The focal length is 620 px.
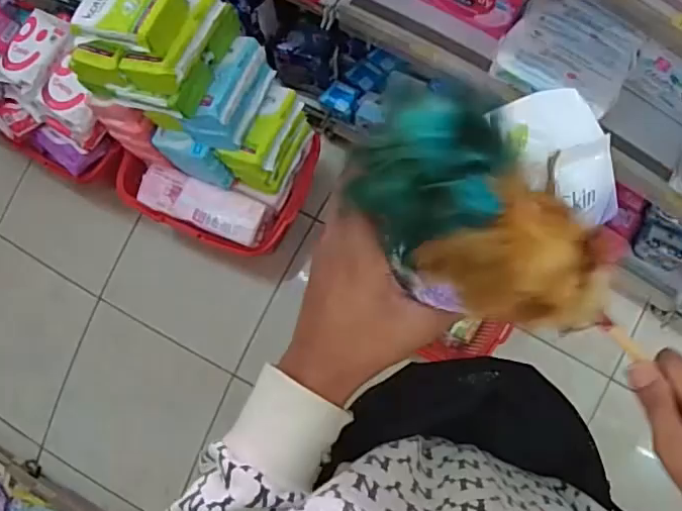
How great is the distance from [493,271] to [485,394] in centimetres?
20.3

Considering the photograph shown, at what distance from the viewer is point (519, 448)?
0.45 metres

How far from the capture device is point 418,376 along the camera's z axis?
0.49 meters

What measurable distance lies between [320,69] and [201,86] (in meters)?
0.34

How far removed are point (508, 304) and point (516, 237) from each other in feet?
0.12

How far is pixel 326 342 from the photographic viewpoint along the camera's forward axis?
1.166 feet

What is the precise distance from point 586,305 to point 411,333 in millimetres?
98

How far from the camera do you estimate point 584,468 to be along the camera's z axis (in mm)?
447

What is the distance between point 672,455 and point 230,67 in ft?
2.52

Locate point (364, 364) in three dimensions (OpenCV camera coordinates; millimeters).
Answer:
(13, 62, 354)

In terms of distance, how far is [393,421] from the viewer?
18.77 inches

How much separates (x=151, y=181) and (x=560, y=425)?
2.995 feet

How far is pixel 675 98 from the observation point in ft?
2.79

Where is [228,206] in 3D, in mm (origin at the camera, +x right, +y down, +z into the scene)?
(-202, -90, 1097)

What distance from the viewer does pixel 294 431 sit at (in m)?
0.35

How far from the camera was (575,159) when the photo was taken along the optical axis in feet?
1.08

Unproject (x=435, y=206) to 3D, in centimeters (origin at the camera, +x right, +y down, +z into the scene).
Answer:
(4.3, -2.3, 28.3)

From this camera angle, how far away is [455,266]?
12.00 inches
